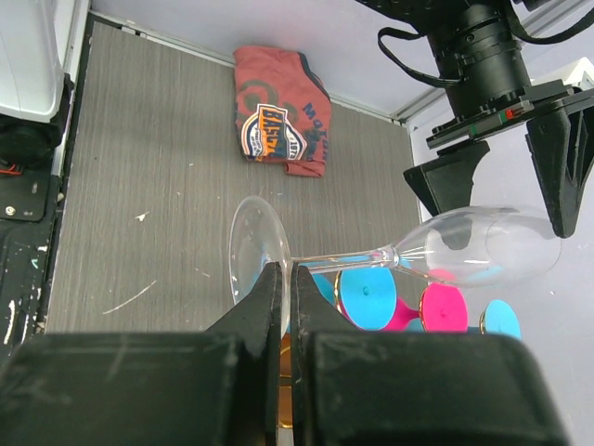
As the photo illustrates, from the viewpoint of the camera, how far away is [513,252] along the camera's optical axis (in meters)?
0.215

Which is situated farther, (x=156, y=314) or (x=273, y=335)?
(x=156, y=314)

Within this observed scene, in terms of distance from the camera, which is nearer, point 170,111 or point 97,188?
point 97,188

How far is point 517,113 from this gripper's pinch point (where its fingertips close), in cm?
19.7

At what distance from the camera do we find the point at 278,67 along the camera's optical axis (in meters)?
0.703

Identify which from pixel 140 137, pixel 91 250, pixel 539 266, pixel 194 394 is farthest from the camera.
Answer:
pixel 140 137

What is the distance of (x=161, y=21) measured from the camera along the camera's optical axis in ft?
2.119

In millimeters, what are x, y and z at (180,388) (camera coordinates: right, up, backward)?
(-10, -14, -32)

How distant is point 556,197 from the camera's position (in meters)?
0.233

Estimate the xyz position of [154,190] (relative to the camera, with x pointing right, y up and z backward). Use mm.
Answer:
(-211, 55, -557)

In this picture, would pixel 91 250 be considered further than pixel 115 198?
No

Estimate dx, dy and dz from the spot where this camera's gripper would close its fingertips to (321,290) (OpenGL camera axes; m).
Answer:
(0.034, -0.049, -0.240)

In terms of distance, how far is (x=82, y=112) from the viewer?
1.752ft

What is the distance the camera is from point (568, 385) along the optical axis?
1.907ft

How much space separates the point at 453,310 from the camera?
0.413 metres

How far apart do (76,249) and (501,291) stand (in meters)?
0.724

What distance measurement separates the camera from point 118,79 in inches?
22.66

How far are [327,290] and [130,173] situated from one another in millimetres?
352

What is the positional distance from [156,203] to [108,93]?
0.622 feet

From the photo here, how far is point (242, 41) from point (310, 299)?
0.704 meters

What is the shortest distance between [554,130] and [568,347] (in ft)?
1.726

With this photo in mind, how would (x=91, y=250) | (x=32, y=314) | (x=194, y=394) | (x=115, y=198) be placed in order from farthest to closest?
(x=115, y=198) > (x=91, y=250) > (x=32, y=314) > (x=194, y=394)

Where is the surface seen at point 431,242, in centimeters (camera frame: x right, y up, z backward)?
(7.7, -0.9, -20.2)

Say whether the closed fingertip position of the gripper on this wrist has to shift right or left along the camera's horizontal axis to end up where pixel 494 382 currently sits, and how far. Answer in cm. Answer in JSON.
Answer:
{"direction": "right", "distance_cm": 2.0}

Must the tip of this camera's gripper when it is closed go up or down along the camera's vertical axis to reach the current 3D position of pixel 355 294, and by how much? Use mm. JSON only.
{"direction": "down", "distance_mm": 45}

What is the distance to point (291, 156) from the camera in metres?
0.676

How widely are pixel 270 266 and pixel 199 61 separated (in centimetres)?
63.0
